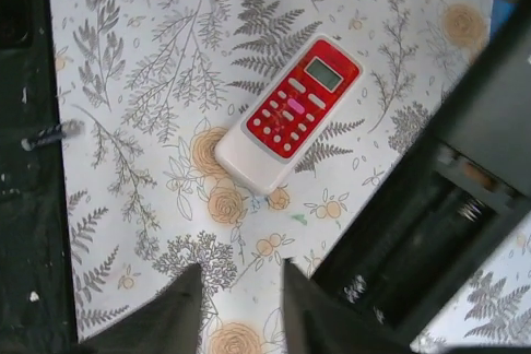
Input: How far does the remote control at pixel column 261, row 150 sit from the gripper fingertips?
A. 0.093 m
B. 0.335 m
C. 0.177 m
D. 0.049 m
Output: C. 0.177 m
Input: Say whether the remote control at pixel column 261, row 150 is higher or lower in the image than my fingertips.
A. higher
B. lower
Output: A. higher
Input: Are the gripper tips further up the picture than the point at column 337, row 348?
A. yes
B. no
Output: A. yes
